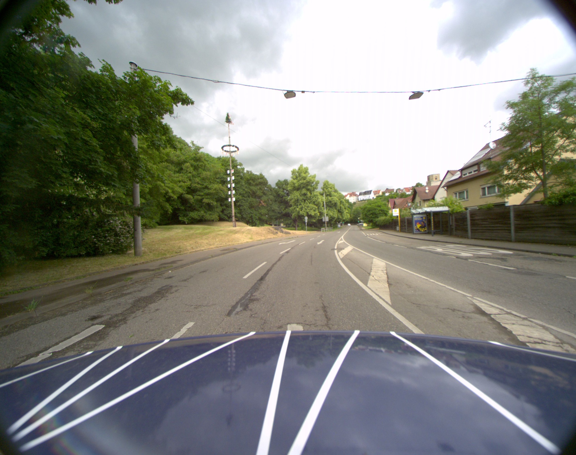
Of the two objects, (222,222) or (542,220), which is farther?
(222,222)

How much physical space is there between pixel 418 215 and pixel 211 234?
907 inches

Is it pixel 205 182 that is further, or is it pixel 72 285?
pixel 205 182

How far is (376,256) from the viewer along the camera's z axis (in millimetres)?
10624

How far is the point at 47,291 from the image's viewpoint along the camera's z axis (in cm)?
575

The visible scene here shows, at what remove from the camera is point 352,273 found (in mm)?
7049

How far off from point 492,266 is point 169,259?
46.5ft

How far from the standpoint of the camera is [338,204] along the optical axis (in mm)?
59076

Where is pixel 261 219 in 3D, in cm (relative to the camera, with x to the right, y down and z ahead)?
(-871, -322, 6251)

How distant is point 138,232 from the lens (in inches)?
397

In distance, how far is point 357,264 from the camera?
345 inches

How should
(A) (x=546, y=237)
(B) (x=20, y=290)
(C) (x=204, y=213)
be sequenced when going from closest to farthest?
1. (B) (x=20, y=290)
2. (A) (x=546, y=237)
3. (C) (x=204, y=213)

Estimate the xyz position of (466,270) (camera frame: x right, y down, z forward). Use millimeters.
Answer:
(6184, 1431, 7038)

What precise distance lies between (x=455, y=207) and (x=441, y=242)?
4.80 metres

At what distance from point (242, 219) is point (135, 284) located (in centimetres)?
4483

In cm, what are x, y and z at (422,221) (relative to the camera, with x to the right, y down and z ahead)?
(1470, -86, 2237)

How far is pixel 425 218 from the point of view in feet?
73.0

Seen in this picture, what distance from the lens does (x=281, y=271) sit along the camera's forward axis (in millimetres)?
7832

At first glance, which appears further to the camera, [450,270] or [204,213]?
[204,213]

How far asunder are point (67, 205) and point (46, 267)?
163 inches

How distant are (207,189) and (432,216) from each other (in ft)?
115

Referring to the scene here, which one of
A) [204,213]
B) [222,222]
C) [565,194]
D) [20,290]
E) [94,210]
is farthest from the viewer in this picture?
[222,222]

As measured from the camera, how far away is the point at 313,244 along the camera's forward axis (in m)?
17.9
